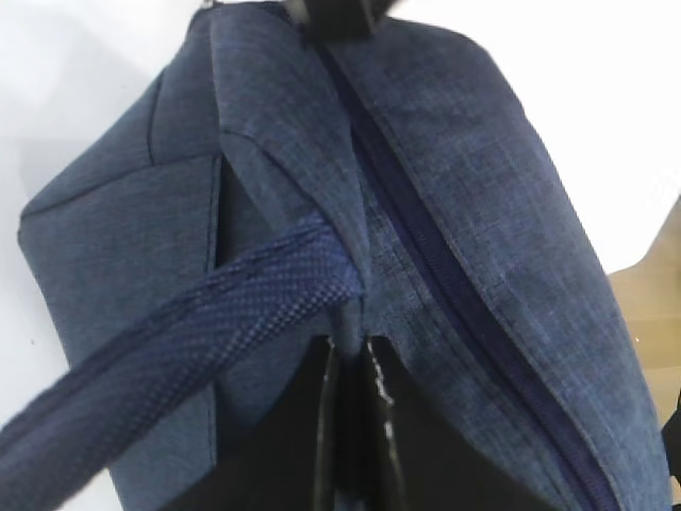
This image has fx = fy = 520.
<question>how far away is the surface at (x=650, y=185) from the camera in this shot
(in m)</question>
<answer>0.472 metres or so.</answer>
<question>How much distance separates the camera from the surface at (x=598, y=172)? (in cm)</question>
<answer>45.0 centimetres from the camera.</answer>
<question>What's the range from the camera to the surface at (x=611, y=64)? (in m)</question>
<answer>0.472 metres from the camera.</answer>
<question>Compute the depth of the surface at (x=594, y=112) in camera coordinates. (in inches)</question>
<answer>Approximately 18.0 inches.</answer>
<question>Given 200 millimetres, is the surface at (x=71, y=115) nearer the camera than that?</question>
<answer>No.</answer>
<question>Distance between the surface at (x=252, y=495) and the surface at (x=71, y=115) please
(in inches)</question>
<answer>Estimated: 11.7 inches.</answer>
